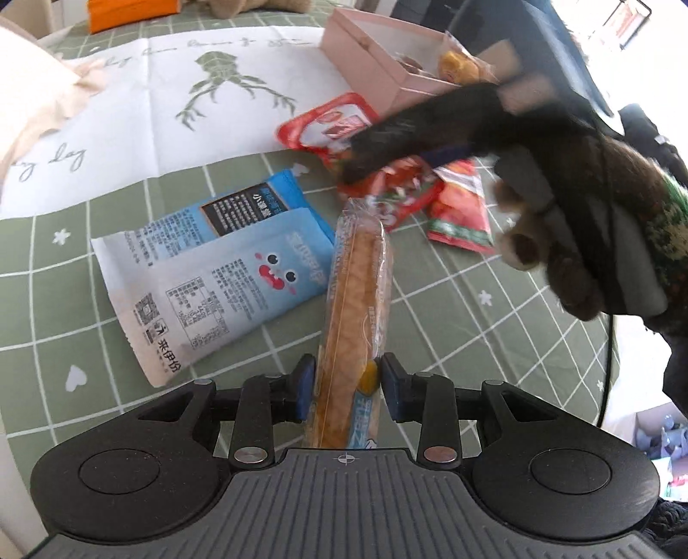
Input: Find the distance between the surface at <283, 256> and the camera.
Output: 0.193 m.
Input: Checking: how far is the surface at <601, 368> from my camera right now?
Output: Somewhere near 0.255 m.
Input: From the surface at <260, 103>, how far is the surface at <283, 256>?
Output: Straight line: 0.177 m.
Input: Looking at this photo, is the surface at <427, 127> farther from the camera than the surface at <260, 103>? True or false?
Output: False
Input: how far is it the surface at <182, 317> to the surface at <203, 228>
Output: Just about 0.057 m.
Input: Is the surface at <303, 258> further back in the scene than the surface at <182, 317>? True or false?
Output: True
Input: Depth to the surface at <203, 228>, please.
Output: About 0.182 m.
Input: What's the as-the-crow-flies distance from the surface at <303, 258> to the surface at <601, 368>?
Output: It comes to 0.326 m.
